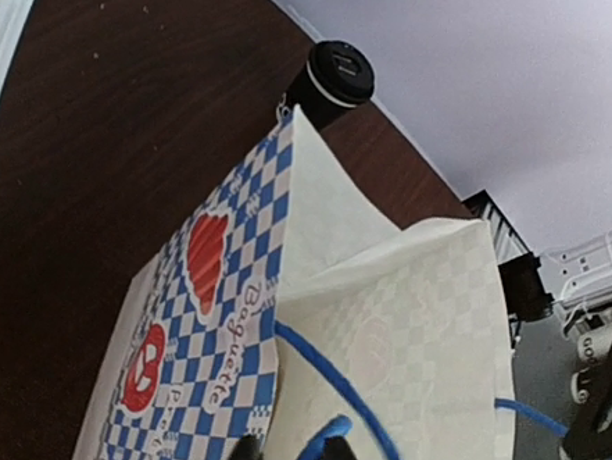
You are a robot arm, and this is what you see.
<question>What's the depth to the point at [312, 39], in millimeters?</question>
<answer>about 694 mm</answer>
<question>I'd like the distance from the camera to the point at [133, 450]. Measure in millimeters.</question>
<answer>about 209 mm</answer>
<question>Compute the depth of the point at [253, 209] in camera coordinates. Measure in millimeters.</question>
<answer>about 202 mm</answer>
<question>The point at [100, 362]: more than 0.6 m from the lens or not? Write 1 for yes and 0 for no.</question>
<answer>0</answer>
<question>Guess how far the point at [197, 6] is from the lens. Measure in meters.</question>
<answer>about 0.586 m</answer>
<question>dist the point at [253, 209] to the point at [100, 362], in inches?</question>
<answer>about 9.9 in</answer>
